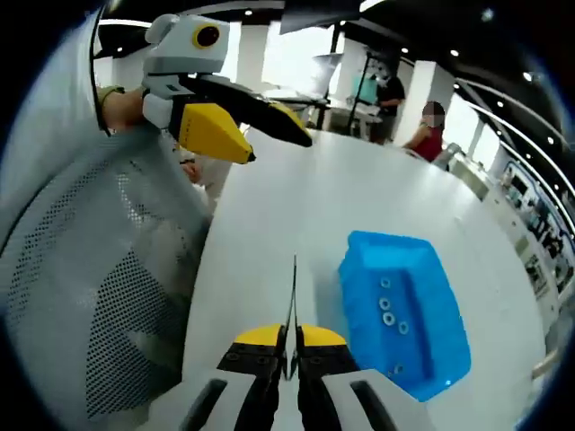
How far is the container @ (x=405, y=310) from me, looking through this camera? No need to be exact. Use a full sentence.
The container @ (x=405, y=310) is at a depth of 18 centimetres.
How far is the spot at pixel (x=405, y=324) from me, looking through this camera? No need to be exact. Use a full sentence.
The spot at pixel (x=405, y=324) is at a depth of 16 centimetres.
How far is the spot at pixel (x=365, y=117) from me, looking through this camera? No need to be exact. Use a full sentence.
The spot at pixel (x=365, y=117) is at a depth of 175 centimetres.
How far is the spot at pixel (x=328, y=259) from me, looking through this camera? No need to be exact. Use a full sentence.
The spot at pixel (x=328, y=259) is at a depth of 22 centimetres.
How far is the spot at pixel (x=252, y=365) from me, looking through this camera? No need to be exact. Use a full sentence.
The spot at pixel (x=252, y=365) is at a depth of 6 centimetres.
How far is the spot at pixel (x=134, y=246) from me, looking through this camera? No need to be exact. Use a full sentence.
The spot at pixel (x=134, y=246) is at a depth of 14 centimetres.
